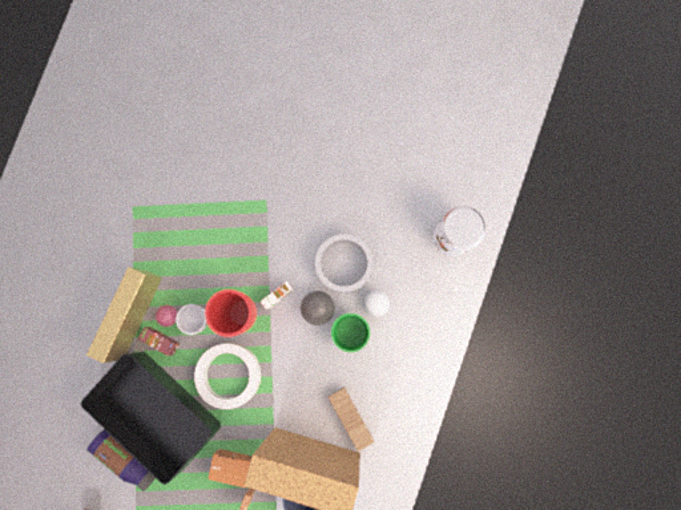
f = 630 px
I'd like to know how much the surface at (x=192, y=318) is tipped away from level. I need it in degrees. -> 1 degree
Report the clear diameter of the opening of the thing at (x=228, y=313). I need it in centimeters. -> 6.3cm
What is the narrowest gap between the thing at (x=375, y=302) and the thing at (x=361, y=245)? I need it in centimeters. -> 1.6cm
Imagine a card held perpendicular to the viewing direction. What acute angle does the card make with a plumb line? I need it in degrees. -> 84 degrees
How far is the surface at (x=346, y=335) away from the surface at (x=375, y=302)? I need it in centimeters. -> 8.1cm
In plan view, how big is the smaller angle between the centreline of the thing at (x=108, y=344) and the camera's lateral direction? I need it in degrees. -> 66 degrees
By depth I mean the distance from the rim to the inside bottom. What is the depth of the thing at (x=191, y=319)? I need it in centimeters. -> 2.0cm
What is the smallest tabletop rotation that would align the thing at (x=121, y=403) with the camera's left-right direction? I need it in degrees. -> 42 degrees
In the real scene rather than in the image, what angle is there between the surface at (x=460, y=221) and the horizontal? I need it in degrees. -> 0 degrees
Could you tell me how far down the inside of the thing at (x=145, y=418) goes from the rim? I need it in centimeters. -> 6.9cm
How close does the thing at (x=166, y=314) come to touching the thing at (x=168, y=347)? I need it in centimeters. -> 1.3cm
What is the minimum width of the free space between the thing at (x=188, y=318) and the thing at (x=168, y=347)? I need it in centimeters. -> 2.2cm
